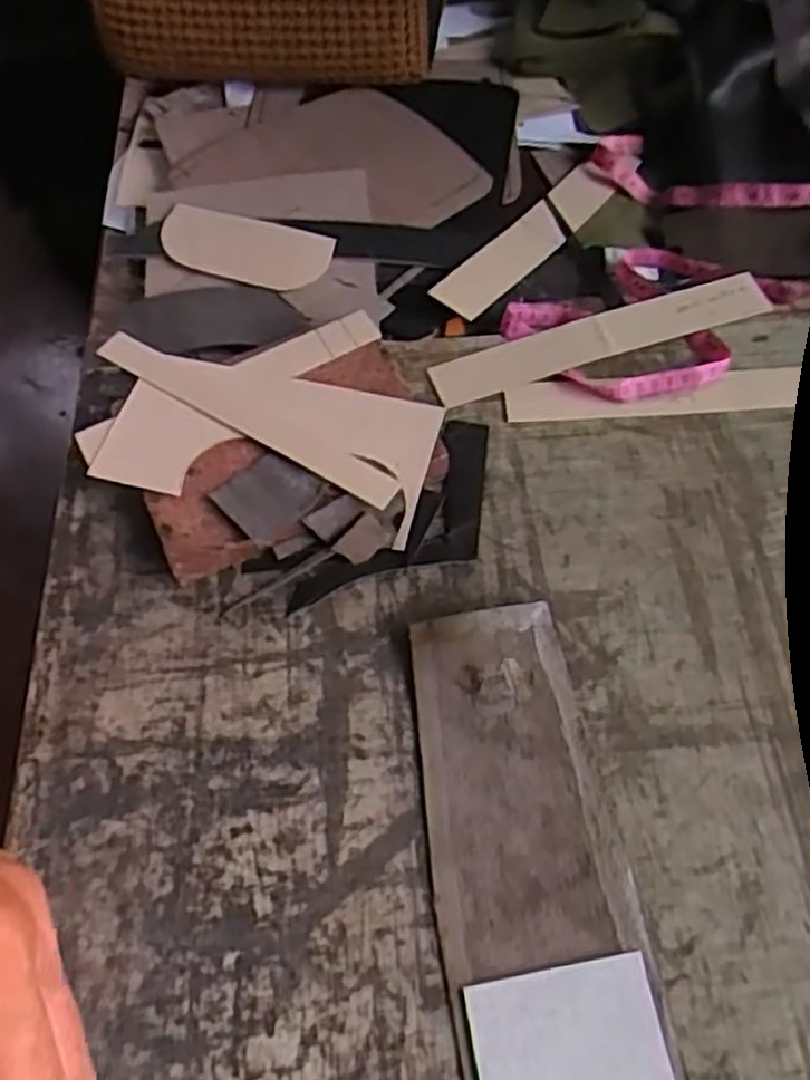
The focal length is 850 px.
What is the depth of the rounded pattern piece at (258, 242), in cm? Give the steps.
Edge pixels: (160, 230), (329, 268)
Actual size ~ 13.0 cm
Size in the image = sqrt((329 - 160)**2 + (268 - 230)**2) = 173 px
Distance = focal length * actual size / size in the image = 850 * 13.0 / 173 = 63.9 cm
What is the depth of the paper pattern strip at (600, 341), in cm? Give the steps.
Edge pixels: (434, 389), (759, 290)
Actual size ~ 23.3 cm
Size in the image = sqrt((759 - 434)**2 + (389 - 290)**2) = 340 px
Distance = focal length * actual size / size in the image = 850 * 23.3 / 340 = 58.2 cm
